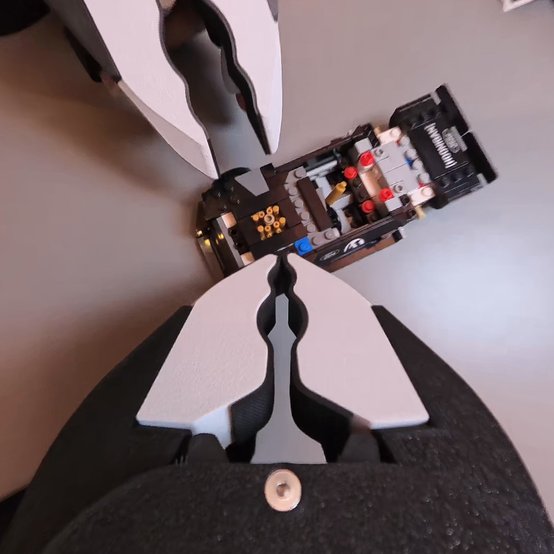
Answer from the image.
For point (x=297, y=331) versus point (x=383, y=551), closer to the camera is point (x=383, y=551).
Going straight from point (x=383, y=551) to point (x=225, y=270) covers 152 millimeters.
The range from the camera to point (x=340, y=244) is 166 millimeters.
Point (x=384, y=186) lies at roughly 178 millimeters from the camera.
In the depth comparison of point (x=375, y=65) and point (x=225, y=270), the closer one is point (x=225, y=270).
